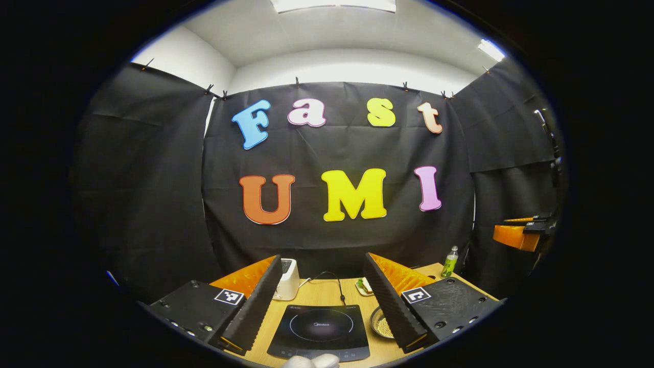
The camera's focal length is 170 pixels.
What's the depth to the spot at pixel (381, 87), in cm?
86
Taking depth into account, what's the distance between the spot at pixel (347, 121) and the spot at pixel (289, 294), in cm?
98
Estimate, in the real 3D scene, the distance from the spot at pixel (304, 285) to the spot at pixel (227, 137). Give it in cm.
100
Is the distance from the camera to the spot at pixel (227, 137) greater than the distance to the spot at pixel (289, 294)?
Yep
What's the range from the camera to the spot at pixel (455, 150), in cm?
81
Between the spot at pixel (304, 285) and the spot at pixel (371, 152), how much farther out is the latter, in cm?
19
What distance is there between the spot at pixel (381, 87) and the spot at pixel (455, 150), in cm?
69
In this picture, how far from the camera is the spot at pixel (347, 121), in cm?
84
